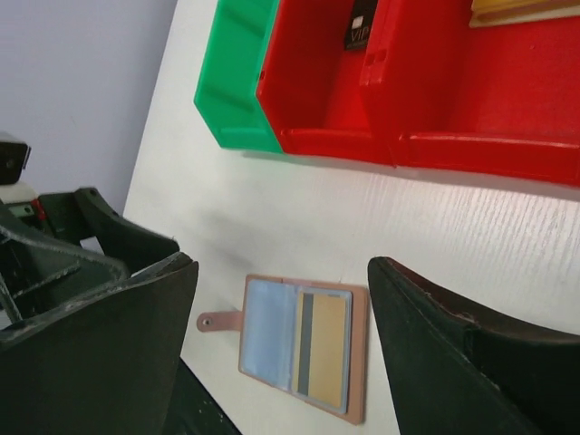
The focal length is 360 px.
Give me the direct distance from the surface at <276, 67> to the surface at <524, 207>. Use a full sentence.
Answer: The straight-line distance between the surface at <276, 67> and the surface at <524, 207> is 21.4 cm.
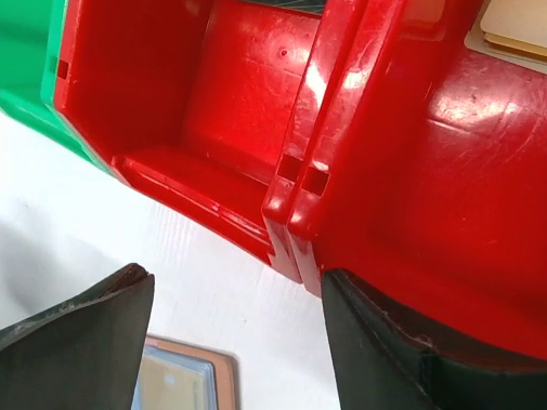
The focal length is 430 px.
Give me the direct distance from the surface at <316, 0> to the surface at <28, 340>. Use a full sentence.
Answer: The straight-line distance between the surface at <316, 0> and the surface at <28, 340> is 17.4 cm.
